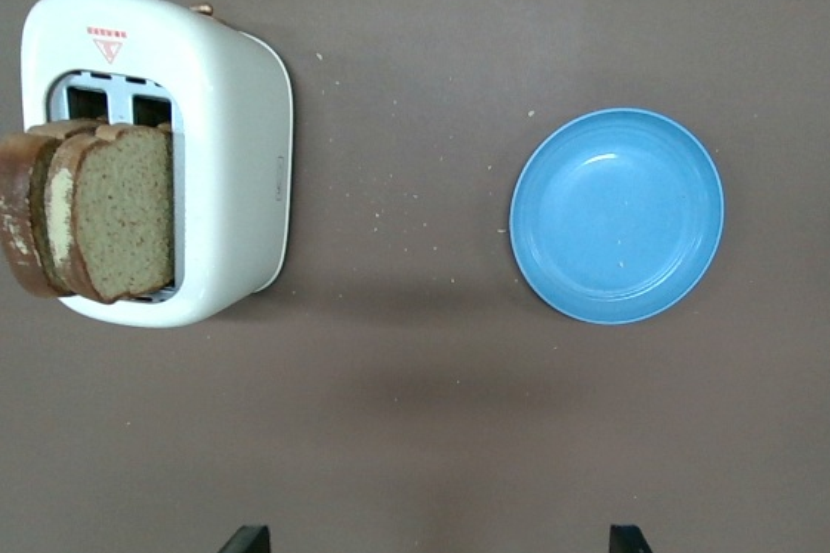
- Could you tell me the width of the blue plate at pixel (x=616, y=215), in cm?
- Approx. 19.7 cm
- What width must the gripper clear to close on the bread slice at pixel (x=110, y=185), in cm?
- Approx. 8.3 cm
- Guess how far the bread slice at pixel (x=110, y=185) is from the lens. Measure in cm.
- Approx. 34.3 cm
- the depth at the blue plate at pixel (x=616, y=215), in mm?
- Approx. 547 mm
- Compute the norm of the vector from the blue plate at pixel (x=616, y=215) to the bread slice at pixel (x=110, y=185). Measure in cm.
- Approx. 40.9 cm
